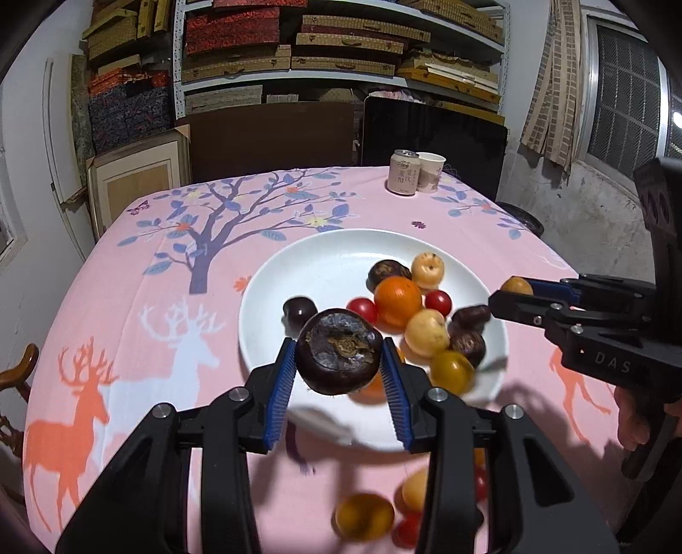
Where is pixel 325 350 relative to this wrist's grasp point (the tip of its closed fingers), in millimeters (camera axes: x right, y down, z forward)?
(-5, -5, -23)

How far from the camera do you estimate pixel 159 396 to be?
0.175m

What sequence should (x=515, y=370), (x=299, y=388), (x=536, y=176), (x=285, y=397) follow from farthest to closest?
(x=536, y=176) > (x=515, y=370) > (x=299, y=388) > (x=285, y=397)

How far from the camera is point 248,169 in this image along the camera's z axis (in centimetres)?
116.7

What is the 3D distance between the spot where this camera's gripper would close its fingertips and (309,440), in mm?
97

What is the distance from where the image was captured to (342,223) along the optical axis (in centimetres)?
41.6

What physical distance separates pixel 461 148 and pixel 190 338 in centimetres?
160.0

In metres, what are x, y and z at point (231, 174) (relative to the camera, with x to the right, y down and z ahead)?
(-0.523, -0.528, 1.149)

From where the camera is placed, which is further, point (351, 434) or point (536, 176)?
point (536, 176)

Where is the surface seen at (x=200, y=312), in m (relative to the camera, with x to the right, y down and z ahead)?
(-0.147, 0.034, 0.255)

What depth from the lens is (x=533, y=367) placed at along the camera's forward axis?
8.62 inches

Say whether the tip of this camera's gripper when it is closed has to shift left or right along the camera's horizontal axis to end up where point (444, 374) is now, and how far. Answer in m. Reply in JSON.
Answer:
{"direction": "right", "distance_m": 0.083}

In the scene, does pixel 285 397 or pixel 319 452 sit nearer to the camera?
pixel 285 397

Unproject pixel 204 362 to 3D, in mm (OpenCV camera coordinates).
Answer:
(-123, 75, 212)

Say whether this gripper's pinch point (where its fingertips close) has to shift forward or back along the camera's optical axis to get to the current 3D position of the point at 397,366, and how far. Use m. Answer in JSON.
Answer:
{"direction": "back", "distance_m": 0.035}

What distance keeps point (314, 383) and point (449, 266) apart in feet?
0.817

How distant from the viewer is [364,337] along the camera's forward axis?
11.4cm

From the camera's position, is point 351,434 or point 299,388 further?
point 299,388

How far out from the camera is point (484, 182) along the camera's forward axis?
4.773 feet

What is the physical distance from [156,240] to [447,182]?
67.1 centimetres

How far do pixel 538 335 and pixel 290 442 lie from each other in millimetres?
303

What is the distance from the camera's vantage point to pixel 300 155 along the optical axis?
1201mm

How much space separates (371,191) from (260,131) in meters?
0.891

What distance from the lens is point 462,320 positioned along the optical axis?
0.227 m

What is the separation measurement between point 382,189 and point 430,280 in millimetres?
330

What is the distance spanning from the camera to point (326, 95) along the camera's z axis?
112.3 centimetres

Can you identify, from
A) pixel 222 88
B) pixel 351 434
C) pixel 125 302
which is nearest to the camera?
pixel 351 434
